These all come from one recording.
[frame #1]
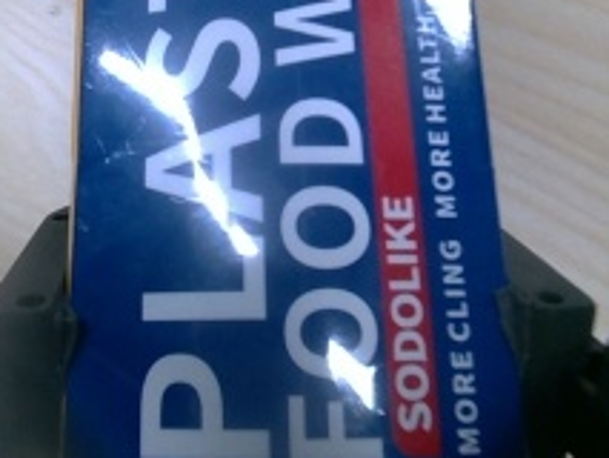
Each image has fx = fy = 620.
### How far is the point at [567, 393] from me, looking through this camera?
2.9 in.

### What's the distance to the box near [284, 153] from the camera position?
2.7 in.

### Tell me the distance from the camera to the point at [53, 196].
6.6 in.

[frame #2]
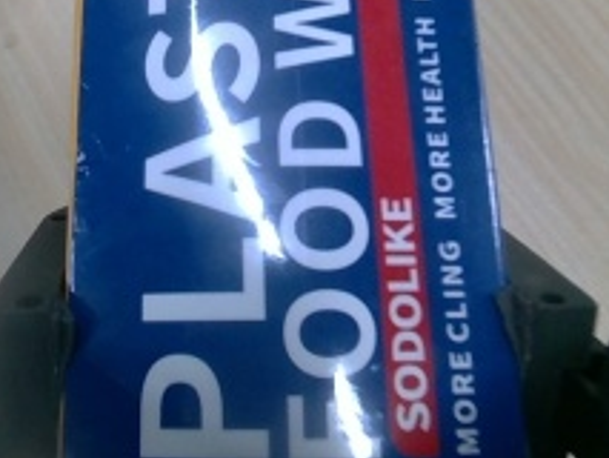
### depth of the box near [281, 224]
2.6 in.

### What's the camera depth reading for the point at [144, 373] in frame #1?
2.5 in.

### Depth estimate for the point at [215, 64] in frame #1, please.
2.8 in.

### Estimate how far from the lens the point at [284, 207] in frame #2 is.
2.6 in.

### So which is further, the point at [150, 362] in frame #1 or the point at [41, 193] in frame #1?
The point at [41, 193] in frame #1.

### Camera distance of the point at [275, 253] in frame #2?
2.6 in.

